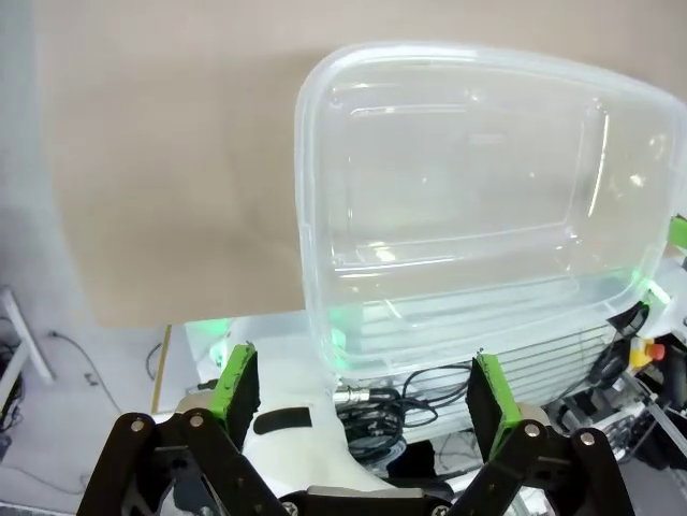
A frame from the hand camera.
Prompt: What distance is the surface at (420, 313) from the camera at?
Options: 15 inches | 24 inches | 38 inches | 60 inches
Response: 15 inches

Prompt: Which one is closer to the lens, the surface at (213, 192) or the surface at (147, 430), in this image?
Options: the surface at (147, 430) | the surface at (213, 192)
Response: the surface at (147, 430)

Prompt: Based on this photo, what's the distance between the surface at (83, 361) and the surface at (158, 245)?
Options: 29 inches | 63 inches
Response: 63 inches

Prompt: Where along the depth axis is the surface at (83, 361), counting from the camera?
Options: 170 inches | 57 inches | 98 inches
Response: 57 inches

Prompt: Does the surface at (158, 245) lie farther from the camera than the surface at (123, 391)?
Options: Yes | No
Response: No

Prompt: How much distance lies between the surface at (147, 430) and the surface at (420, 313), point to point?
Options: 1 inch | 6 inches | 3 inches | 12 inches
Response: 12 inches

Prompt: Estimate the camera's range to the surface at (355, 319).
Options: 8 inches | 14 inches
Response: 14 inches

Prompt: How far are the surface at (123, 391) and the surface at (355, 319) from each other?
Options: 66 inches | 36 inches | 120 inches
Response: 66 inches

